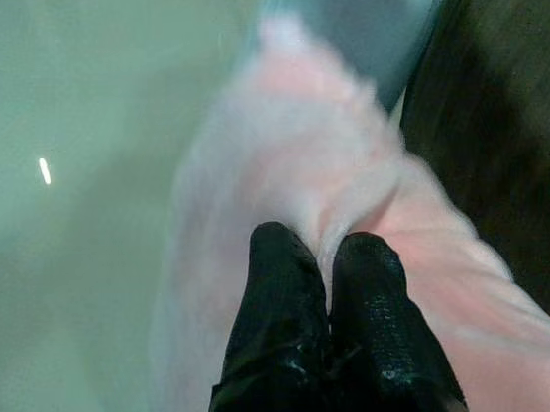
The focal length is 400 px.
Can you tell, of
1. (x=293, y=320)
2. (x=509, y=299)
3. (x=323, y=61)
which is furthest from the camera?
(x=323, y=61)

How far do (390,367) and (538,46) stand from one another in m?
0.202

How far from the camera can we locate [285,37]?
24.7 cm

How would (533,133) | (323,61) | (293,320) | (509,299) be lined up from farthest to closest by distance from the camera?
(323,61), (533,133), (509,299), (293,320)

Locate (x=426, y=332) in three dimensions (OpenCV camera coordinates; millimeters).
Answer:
(24, 20, 63)

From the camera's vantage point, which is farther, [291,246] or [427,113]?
[427,113]

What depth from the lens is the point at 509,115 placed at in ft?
0.636

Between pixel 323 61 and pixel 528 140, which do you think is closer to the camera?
pixel 528 140

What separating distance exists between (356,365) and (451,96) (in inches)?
8.79

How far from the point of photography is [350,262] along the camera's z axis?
0.249 ft

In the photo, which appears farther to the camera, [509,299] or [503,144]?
[503,144]

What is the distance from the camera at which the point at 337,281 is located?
0.248ft

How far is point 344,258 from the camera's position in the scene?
0.079 metres

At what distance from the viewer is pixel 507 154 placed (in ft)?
0.638

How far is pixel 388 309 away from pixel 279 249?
0.99 inches

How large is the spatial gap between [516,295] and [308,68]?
0.495 ft

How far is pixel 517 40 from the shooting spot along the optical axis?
0.658ft

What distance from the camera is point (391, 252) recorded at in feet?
0.264

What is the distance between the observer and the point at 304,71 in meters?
0.215

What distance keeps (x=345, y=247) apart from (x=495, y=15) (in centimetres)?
20.6

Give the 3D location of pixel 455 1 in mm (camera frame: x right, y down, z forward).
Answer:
(114, -129, 251)

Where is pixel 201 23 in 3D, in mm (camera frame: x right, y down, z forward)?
(-153, -383, 852)

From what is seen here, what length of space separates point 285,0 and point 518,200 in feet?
0.598
